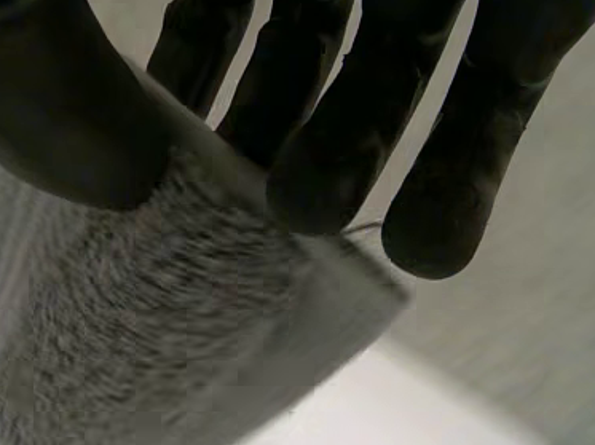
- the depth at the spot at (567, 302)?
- 25.0 inches.
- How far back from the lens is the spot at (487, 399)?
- About 25.7 inches from the camera.
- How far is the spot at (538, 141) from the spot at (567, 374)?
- Close to 9.2 inches.
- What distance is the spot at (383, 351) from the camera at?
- 23.1 inches from the camera.
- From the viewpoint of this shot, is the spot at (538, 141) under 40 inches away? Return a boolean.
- true
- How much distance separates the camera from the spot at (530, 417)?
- Looks like 25.9 inches.
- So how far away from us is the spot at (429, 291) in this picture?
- Estimated at 26.0 inches.
